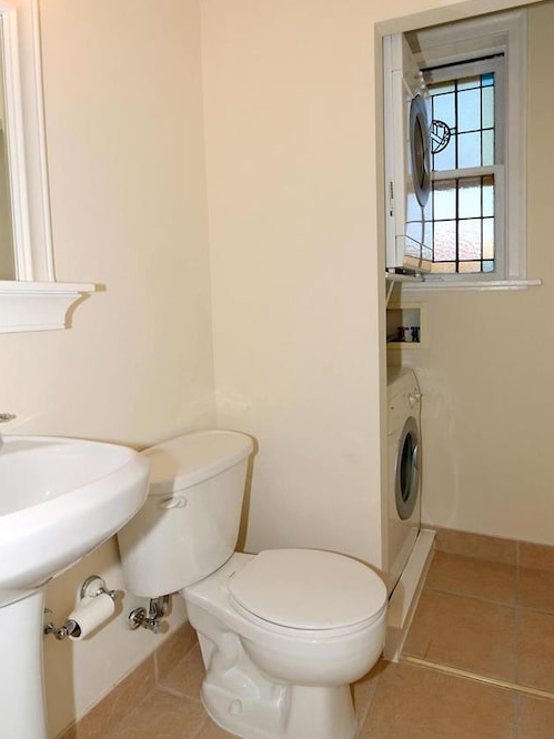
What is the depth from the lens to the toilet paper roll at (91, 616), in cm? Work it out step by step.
Opposite edges: (69, 636), (113, 598)
Actual size across the view ≈ 13.4 cm
Size in pixels = sqrt((113 - 69)^2 + (636 - 598)^2) = 58 px
Focal length ≈ 510 px
Distance = focal length * actual size / size in pixels = 510 * 13.4 / 58 = 117.8 cm
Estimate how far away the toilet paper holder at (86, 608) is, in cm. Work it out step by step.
Opposite edges: (44, 635), (108, 586)
Actual size across the view ≈ 19.7 cm
Size in pixels = sqrt((108 - 44)^2 + (635 - 586)^2) = 81 px
Distance = focal length * actual size / size in pixels = 510 * 19.7 / 81 = 124.0 cm
